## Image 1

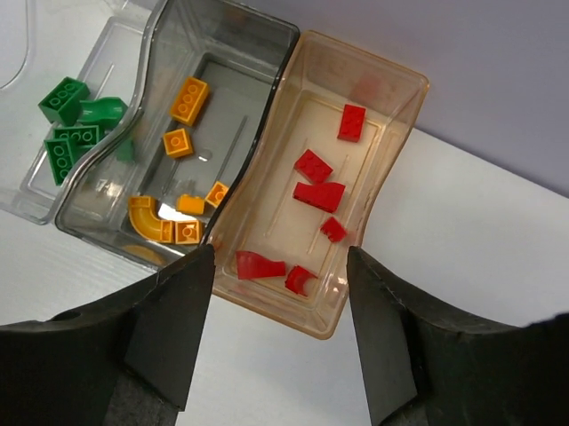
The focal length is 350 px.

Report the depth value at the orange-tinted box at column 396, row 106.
23.7 cm or so.
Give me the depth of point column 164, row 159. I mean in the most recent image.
Estimated at 25.6 cm.
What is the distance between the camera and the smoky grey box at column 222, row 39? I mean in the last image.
Estimated at 24.6 cm.
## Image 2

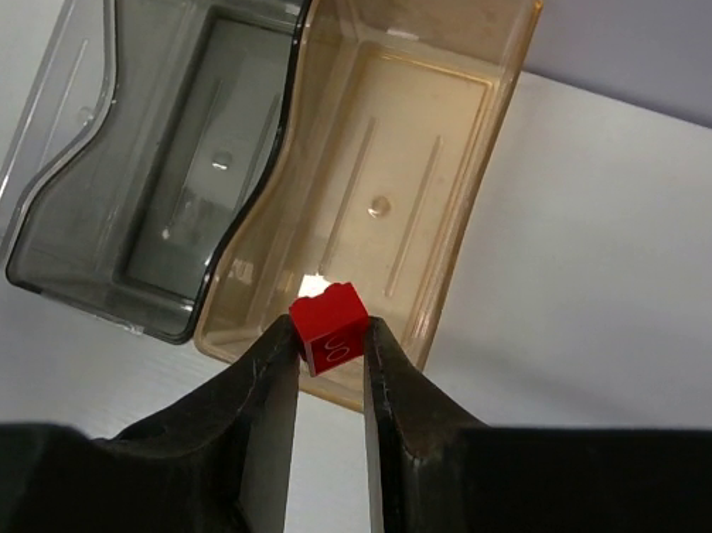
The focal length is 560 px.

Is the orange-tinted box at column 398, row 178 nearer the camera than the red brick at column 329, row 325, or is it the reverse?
The red brick.
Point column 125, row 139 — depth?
Maybe 25.6 cm.
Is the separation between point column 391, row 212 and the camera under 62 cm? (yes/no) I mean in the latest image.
Yes
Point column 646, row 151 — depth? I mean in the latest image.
24.8 cm from the camera.
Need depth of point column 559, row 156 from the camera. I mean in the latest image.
It's roughly 25.2 cm from the lens.
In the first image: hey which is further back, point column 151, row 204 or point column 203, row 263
Point column 151, row 204 sits farther back.
